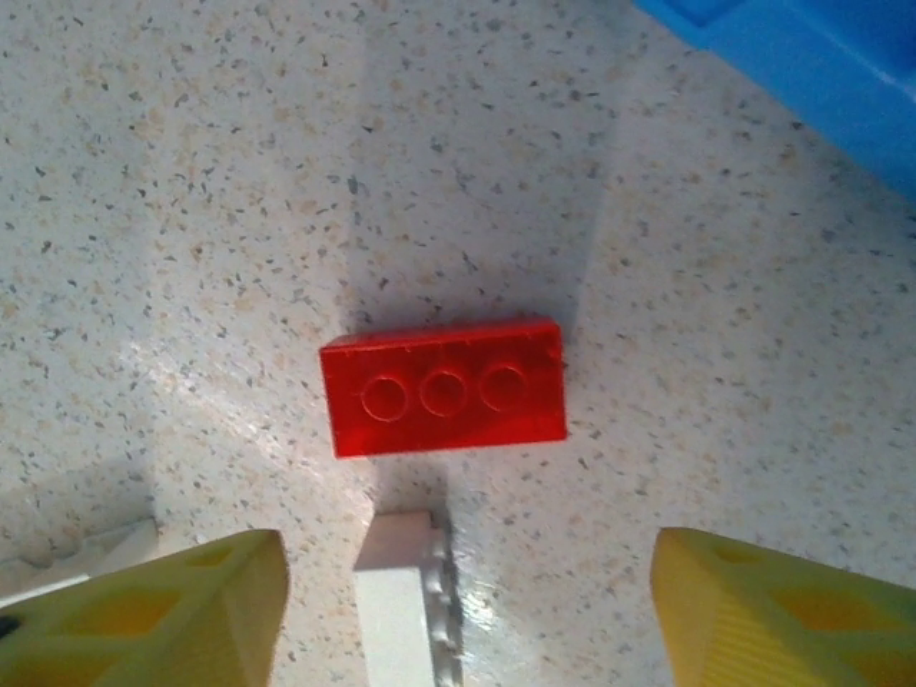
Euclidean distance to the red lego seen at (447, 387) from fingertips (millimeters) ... 63
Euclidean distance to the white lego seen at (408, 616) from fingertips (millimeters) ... 74
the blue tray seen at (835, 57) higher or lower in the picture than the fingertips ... higher
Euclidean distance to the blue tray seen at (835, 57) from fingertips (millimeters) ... 112
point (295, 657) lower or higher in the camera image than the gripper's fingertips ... lower
